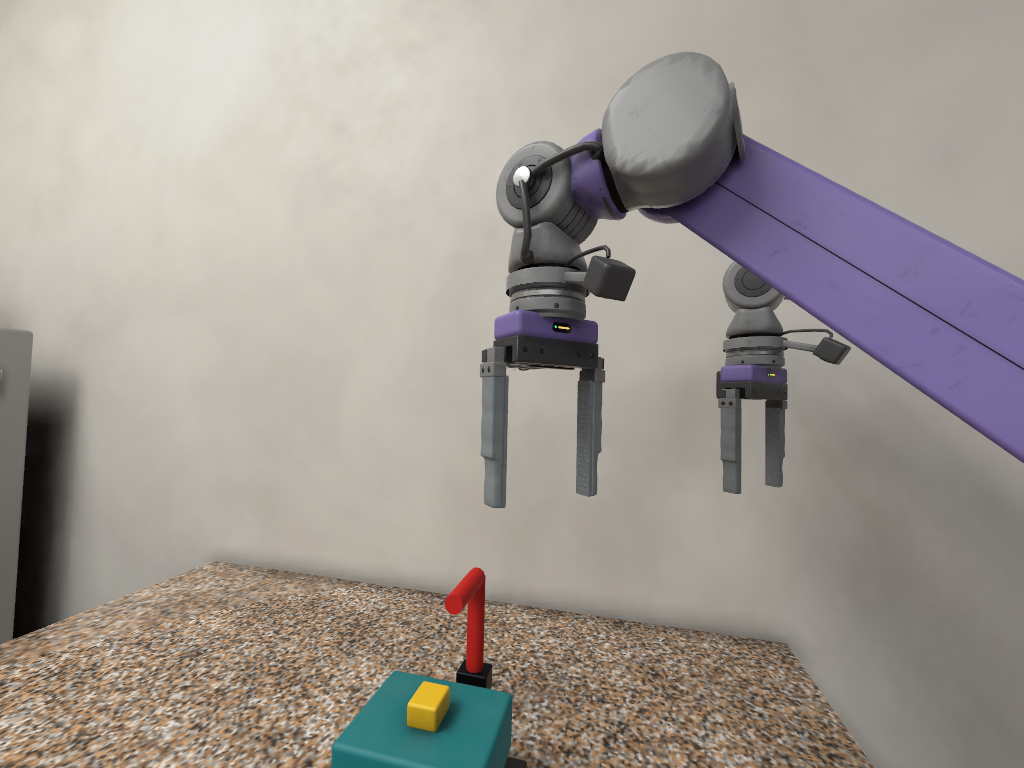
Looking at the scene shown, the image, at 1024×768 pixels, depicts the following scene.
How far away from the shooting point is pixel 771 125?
745 millimetres

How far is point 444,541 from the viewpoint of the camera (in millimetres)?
860

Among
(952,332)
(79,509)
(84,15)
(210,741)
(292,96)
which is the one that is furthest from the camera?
(84,15)

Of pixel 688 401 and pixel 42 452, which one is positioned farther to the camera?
pixel 42 452

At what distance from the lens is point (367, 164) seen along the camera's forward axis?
0.94m

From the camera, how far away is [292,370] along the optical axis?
967 mm

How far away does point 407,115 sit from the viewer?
92.4cm

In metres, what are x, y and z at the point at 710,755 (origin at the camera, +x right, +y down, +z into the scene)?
(0.225, 0.421, 0.476)

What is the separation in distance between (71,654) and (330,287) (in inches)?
29.36

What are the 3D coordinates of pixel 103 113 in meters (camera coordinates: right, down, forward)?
(-1.121, -0.742, 1.153)

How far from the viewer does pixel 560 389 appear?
816mm

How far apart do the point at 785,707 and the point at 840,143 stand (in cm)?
87.7

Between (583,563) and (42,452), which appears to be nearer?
(583,563)

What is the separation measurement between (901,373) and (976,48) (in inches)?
34.61

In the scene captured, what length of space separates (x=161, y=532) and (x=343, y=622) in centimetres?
64.8

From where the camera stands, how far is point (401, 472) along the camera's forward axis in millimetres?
890

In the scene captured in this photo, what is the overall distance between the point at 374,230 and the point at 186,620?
82.1 cm

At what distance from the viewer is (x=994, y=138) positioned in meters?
0.67

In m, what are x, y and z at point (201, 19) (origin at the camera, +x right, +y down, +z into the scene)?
(-0.799, -0.938, 1.081)

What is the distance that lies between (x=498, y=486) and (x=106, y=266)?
1403mm

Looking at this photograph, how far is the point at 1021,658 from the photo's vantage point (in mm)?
630

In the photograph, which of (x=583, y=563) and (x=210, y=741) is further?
(x=583, y=563)

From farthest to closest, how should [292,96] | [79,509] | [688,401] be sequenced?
[79,509] > [292,96] > [688,401]
